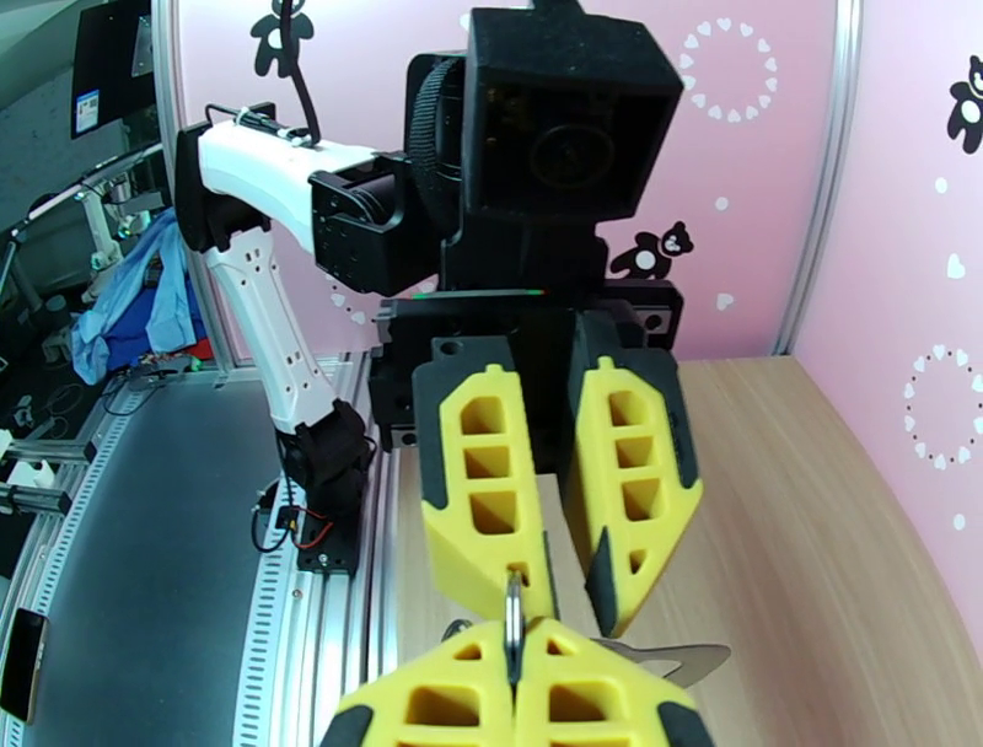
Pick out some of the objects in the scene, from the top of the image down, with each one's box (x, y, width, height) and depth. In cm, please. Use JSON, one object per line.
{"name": "blue cloth", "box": [71, 209, 126, 176], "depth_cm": 80.4}
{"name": "blue cloth", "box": [104, 279, 102, 95], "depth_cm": 76.6}

